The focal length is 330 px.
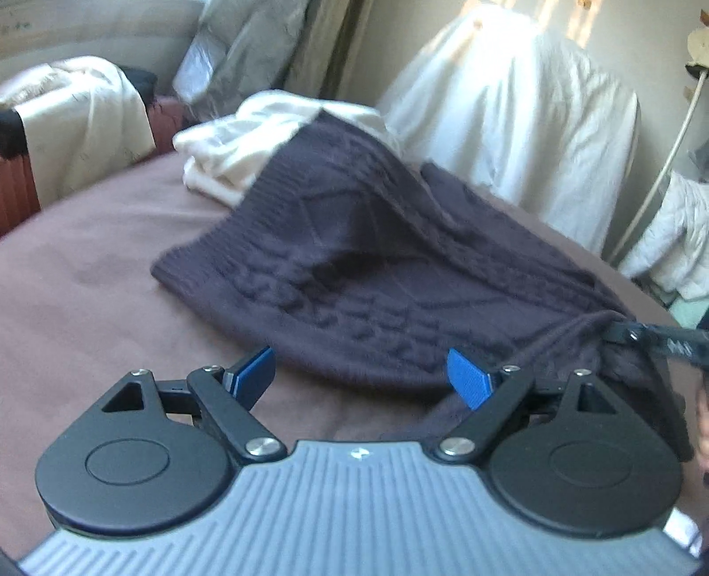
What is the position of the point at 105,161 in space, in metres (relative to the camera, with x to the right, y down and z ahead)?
(-0.355, -0.176, 0.330)

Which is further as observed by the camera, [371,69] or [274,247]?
[371,69]

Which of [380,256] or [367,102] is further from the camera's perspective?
[367,102]

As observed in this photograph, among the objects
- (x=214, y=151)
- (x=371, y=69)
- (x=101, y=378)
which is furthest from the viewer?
(x=371, y=69)

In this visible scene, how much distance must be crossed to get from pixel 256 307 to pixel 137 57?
2.457 ft

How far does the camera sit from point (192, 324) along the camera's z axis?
24.5 centimetres

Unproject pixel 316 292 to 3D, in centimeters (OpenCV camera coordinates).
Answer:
(-4.4, 0.4, 31.6)

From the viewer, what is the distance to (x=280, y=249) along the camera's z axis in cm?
32.7

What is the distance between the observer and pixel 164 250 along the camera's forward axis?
28.8 centimetres

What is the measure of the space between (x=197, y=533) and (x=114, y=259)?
0.310 metres

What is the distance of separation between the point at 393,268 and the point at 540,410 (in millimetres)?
304

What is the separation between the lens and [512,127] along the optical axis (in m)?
0.849

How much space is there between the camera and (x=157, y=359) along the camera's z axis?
0.695ft

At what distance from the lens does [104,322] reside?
210 mm

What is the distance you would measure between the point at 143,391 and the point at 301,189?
0.310 metres

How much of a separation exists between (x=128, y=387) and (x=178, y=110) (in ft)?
1.901

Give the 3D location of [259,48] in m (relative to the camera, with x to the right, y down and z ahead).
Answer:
(-0.289, -0.673, 0.717)

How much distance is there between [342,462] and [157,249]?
1.023ft

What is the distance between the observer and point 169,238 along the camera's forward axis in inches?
11.93

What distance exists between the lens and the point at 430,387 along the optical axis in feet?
0.877

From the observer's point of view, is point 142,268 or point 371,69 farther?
point 371,69

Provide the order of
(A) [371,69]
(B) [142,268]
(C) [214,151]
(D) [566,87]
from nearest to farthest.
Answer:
(B) [142,268] < (C) [214,151] < (D) [566,87] < (A) [371,69]

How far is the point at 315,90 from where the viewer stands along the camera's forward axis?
0.969 m
